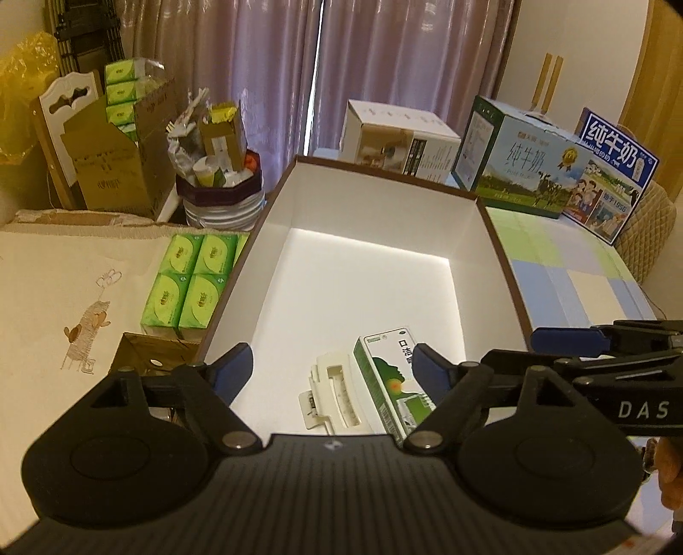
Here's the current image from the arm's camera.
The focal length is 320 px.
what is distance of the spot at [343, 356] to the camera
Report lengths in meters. ~0.295 meters
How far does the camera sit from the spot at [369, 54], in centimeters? ~116.6 centimeters
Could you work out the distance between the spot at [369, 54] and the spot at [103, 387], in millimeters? ~1490 millimeters
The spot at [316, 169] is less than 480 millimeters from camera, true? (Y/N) Y
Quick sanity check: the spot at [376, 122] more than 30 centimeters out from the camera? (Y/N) Y
